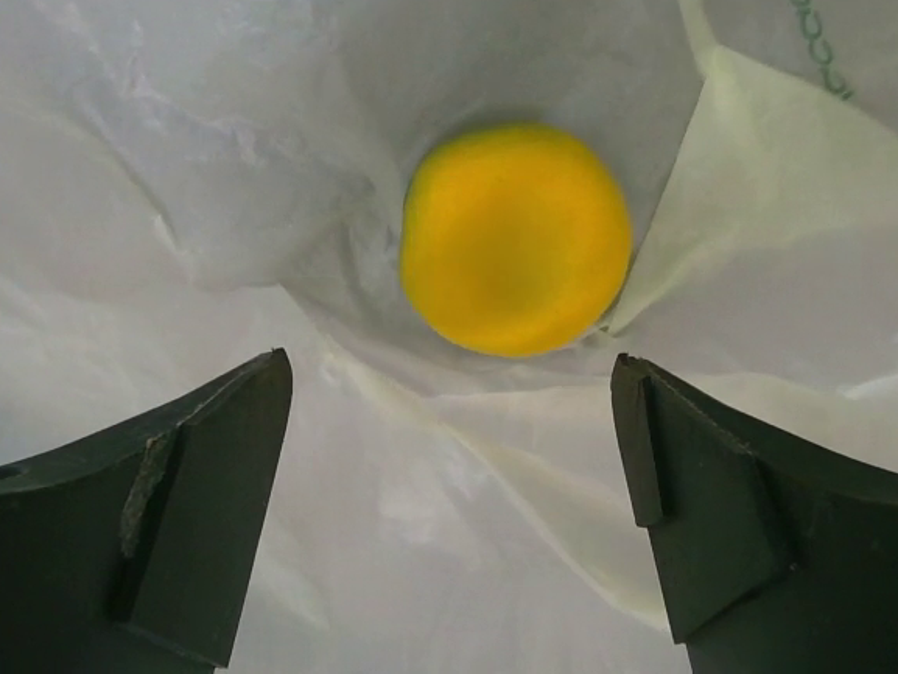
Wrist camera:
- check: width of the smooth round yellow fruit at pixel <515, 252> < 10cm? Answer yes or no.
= Yes
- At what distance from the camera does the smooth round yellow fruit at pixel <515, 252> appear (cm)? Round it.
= 20
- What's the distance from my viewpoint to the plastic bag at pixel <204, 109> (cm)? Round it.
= 20
